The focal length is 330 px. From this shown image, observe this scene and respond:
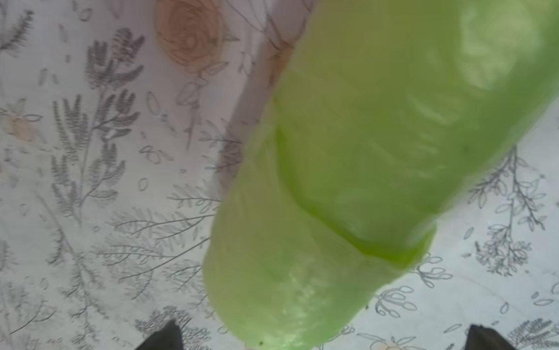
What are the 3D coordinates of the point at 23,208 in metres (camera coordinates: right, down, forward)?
(-0.136, 0.016, 0.200)

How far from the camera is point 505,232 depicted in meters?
0.120

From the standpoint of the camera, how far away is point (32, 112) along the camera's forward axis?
0.542ft

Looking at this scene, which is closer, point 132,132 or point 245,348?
point 132,132

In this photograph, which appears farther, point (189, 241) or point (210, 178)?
point (189, 241)

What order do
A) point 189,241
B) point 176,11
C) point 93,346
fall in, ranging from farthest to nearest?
point 93,346
point 189,241
point 176,11

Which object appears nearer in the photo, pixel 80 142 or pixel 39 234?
pixel 80 142

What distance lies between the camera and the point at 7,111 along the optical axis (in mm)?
170

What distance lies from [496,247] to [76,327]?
0.846ft

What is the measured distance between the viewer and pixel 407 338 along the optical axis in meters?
0.161

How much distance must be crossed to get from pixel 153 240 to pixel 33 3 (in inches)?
4.19

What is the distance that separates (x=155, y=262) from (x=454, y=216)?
0.495 ft

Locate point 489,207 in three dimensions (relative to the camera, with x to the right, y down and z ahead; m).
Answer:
(0.081, 0.012, 0.118)

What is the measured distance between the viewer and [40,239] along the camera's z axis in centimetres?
20.9

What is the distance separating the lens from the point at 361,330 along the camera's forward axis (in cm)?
16.7

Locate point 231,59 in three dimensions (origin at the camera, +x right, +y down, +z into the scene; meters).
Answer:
(-0.016, -0.040, 0.123)

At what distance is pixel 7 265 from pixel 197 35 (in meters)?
0.201

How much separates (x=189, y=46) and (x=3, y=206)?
0.502 ft

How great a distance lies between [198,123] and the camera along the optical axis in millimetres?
141

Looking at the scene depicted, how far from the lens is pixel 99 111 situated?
6.04 inches

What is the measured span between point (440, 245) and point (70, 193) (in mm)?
180

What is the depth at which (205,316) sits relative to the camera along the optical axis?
0.198m

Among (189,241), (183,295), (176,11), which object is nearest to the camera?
(176,11)
